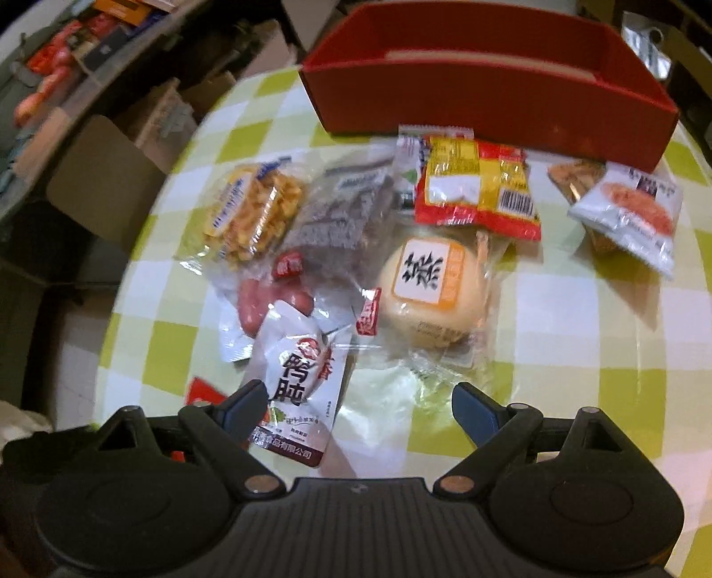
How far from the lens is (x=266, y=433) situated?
0.601ft

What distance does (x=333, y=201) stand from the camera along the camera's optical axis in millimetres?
205

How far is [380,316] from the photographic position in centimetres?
16.5

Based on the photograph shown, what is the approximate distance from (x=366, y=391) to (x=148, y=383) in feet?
0.596

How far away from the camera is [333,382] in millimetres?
192

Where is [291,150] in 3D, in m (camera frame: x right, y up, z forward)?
(-0.061, 0.140, 0.269)

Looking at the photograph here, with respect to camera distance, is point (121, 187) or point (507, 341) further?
point (121, 187)

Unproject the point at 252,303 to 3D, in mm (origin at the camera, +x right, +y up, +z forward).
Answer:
(-68, 3, 206)

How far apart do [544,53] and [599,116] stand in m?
0.166

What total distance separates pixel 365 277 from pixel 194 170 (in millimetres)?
259

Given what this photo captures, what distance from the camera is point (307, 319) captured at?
19.5 centimetres

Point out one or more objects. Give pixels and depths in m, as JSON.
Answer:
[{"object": "white duck-gizzard packet", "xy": [298, 378], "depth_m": 0.186}, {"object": "waffle cookie pack", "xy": [249, 209], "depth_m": 0.213}, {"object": "grey packet", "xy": [343, 214], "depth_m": 0.192}, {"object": "red-yellow packet", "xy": [476, 191], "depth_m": 0.169}, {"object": "sausage pack", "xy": [253, 305], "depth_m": 0.205}, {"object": "round yellow cake", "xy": [427, 289], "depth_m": 0.155}]

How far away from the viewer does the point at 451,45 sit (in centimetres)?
26.9

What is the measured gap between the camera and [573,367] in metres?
0.159

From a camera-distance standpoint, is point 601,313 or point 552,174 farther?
point 552,174

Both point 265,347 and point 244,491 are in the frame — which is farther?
point 265,347

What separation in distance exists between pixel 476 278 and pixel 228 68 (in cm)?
69.5

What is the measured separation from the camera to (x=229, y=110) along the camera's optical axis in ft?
1.089
